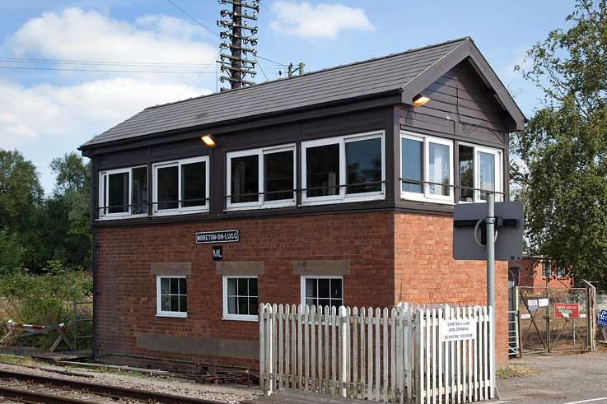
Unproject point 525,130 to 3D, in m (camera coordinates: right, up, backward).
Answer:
(7.61, 2.45, -23.52)

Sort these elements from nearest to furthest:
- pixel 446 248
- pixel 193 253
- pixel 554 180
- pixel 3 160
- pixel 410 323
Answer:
1. pixel 410 323
2. pixel 446 248
3. pixel 193 253
4. pixel 554 180
5. pixel 3 160

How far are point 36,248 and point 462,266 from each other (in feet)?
192

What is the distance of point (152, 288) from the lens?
1694cm

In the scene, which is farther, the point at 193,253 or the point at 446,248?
the point at 193,253

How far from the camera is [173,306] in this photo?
16.6 metres

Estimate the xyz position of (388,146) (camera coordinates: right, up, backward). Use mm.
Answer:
(1536, 1014, -12497)

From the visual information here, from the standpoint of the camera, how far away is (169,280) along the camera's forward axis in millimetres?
16742

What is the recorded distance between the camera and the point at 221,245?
50.6 ft

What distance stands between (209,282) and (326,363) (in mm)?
5341

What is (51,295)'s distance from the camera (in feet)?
75.2

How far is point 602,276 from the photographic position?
2305 cm

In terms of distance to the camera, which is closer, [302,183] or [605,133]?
[302,183]

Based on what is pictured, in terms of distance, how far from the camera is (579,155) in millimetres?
22476

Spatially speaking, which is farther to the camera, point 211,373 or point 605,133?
point 605,133

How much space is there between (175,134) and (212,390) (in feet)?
20.7

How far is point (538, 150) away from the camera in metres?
23.2

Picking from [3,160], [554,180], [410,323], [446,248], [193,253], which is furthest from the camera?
[3,160]

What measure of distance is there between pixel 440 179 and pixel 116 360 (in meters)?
9.54

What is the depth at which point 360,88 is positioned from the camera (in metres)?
13.3

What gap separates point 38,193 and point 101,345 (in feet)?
197

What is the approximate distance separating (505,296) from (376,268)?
3870 mm

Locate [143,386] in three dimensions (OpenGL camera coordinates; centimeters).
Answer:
(-310, -359, -1358)
